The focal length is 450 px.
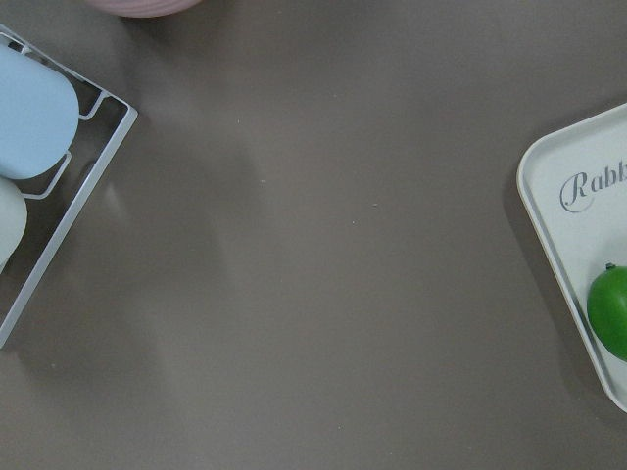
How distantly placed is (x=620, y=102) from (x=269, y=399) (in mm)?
357

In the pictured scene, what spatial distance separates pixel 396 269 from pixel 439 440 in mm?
133

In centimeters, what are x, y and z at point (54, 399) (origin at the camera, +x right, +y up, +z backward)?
(-20.8, -13.0, -36.4)

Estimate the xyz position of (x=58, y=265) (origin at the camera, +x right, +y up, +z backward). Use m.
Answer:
(-0.207, -0.024, -0.369)

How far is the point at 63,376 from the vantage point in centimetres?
36.4

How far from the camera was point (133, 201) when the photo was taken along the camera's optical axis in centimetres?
36.9

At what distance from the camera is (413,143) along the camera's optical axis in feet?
1.176

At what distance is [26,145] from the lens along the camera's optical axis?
0.881 ft

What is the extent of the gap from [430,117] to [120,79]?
255 millimetres

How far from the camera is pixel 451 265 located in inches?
13.86

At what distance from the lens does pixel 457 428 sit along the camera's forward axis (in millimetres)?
346

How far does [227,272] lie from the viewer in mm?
361

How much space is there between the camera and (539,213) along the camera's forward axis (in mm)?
347

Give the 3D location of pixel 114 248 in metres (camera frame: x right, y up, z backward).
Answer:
(-0.161, -0.009, -0.367)

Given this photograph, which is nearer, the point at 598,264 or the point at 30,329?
the point at 598,264

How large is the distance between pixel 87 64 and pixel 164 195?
12.9 cm

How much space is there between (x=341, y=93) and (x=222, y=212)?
0.135 meters

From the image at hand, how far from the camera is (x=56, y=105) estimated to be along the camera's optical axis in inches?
10.83

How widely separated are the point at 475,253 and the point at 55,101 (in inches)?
12.07
